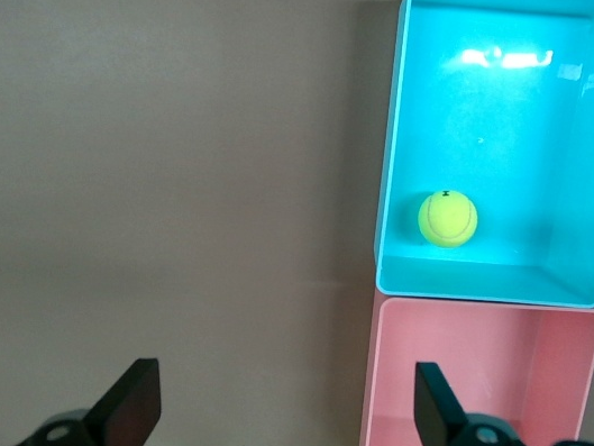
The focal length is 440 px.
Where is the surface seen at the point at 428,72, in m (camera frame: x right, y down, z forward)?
(0.152, -0.174, 0.489)

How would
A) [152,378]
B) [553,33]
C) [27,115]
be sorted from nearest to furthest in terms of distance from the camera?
1. [152,378]
2. [553,33]
3. [27,115]

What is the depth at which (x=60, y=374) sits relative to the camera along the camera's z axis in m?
0.60

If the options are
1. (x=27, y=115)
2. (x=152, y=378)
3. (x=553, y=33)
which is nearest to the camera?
(x=152, y=378)

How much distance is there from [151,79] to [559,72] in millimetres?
472

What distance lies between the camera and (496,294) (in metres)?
0.45

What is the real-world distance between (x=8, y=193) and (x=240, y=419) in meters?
0.41

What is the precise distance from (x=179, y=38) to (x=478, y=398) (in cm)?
59.3

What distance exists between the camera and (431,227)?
476mm

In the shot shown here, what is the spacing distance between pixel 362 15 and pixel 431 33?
3.22 inches

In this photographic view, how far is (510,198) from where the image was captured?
51.8 centimetres

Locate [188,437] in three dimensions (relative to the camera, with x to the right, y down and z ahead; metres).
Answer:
(-0.150, 0.296, 0.612)

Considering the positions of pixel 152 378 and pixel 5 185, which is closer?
pixel 152 378

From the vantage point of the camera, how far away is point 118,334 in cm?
58.0

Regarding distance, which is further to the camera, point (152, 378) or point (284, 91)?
point (284, 91)

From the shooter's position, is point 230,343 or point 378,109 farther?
point 230,343

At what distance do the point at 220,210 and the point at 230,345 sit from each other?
180 mm

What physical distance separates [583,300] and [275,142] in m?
0.38

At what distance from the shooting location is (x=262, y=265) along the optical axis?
0.55 metres

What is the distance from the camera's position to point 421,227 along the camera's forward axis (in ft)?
1.60

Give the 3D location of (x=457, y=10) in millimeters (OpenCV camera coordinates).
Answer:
(181, -239, 471)

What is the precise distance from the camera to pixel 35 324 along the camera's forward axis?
0.58 meters

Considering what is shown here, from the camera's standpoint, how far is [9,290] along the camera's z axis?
572 millimetres
